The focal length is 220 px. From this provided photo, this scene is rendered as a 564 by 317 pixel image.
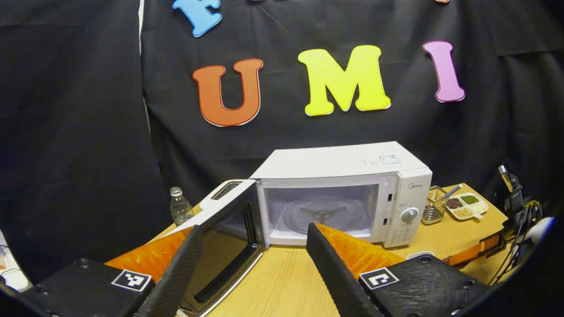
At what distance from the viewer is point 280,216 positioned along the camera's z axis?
671 mm

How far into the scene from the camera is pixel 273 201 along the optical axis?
60.6 cm

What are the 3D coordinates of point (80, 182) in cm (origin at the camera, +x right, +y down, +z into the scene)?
(-84.4, 16.0, 64.5)

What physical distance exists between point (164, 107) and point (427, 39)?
4.210ft

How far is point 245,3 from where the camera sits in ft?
2.517

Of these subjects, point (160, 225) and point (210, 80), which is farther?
point (160, 225)

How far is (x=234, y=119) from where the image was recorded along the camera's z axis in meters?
0.908

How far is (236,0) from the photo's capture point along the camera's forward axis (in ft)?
2.503

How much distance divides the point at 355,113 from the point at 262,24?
59.9 cm

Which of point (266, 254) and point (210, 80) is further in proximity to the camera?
point (210, 80)

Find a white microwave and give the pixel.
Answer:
(346, 190)

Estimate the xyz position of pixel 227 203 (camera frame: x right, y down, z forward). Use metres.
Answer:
(-0.102, 0.101, 0.407)

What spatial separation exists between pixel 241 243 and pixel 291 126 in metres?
0.574

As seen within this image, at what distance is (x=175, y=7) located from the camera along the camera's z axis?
0.767 m

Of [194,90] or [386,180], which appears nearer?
[386,180]

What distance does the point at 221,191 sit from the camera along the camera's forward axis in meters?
0.652

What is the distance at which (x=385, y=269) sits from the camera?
82mm

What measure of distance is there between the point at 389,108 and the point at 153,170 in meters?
1.121
